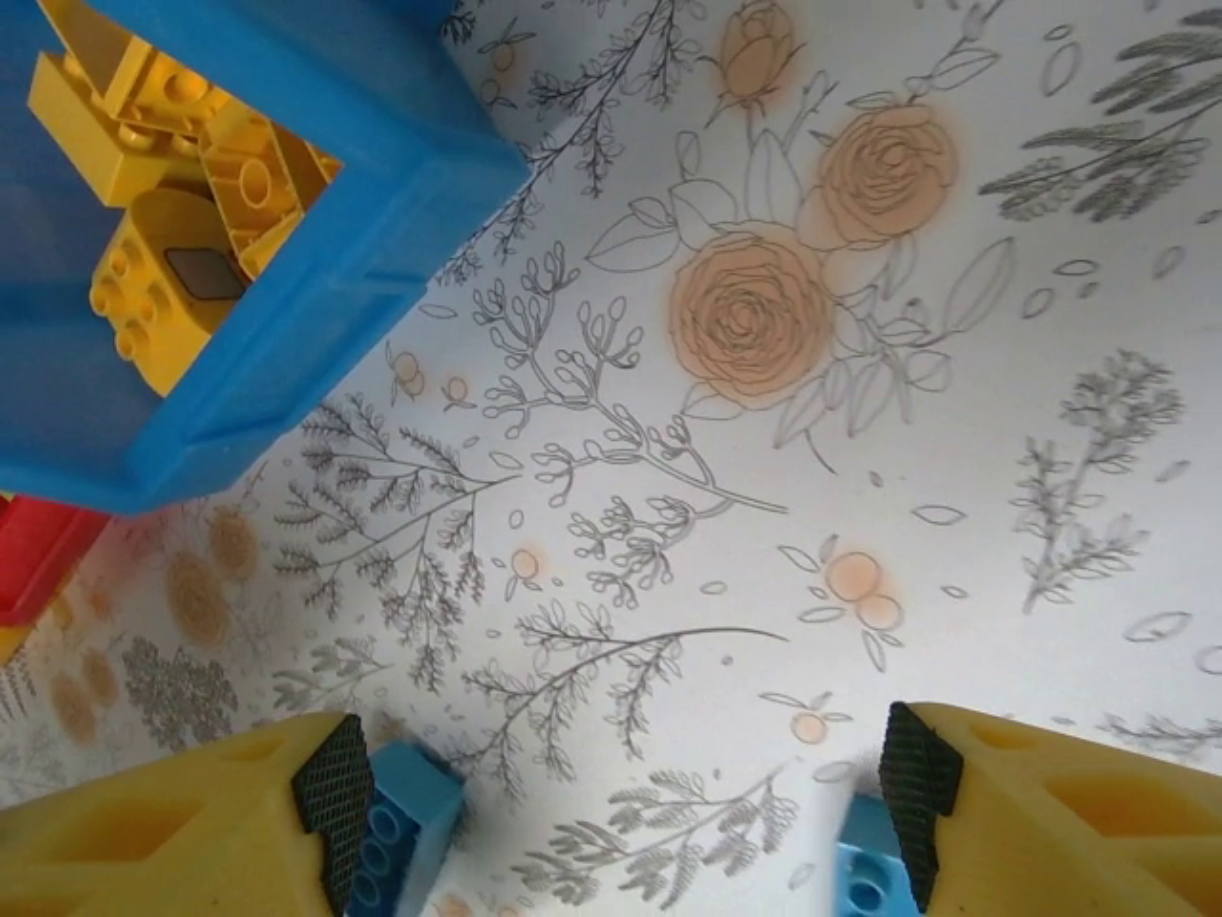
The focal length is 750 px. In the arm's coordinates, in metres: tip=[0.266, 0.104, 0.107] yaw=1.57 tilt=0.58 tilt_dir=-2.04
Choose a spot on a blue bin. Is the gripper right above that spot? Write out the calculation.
Blue bin: at (354, 75)
Going straight down, the gripper lands at: (827, 541)
Gap right in the picture: about -0.067 m
Gap up in the picture: about 0.095 m
Picture right, in the arm's axes = (cos(yaw), sin(yaw)) = (cos(1.57), sin(1.57)) = (0.001, 1.000)
Picture up, in the arm's axes = (-sin(yaw), cos(yaw)) = (-1.000, 0.001)
Move = gap right * picture right + gap up * picture up = -0.067 * (0.001, 1.000) + 0.095 * (-1.000, 0.001) = (-0.095, -0.067) m
Goal = tip + move = (0.266, 0.104) + (-0.095, -0.067) = (0.171, 0.037) m
Length of the move = sqrt((-0.095)^2 + (-0.067)^2) = 0.116 m
Lined up (within 0.02 m)? 0.116 >= 0.02, so no
